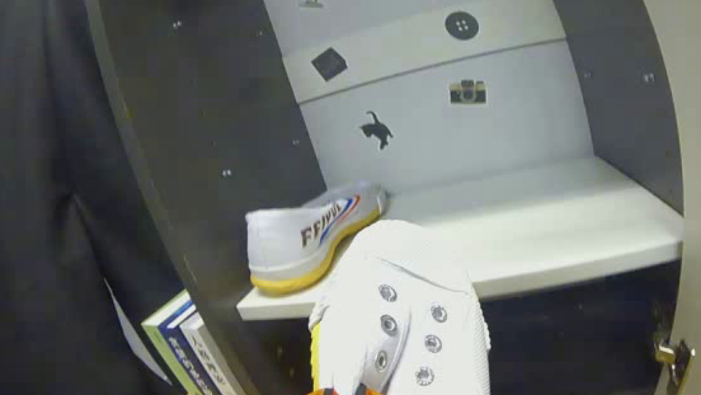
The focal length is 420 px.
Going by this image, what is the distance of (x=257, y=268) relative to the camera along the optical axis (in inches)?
11.37

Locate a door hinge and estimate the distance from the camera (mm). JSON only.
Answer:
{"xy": [674, 360], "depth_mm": 200}

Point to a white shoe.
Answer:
(410,324)

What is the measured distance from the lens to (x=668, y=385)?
203mm

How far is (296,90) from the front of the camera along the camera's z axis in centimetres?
51.5

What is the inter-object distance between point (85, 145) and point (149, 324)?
2.112 ft

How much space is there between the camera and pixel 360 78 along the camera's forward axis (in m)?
0.489

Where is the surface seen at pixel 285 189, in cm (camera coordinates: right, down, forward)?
(-6.8, -1.0, 43.0)

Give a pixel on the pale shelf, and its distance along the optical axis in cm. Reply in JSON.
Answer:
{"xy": [544, 229], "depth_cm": 28.6}

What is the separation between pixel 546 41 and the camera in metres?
0.412

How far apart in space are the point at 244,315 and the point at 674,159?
13.35 inches

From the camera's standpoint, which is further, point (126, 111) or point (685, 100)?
point (126, 111)

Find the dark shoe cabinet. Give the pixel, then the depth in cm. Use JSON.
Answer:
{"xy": [175, 70], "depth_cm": 30.5}

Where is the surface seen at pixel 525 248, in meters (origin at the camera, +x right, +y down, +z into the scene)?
(0.120, 0.038, 0.265)

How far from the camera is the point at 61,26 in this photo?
838mm

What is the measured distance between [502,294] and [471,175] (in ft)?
0.893

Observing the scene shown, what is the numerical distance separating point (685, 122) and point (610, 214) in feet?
0.399

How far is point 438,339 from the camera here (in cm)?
15.6

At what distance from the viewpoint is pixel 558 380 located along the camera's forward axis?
32.3 cm

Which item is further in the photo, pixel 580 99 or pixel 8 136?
pixel 8 136

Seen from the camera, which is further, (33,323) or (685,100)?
(33,323)
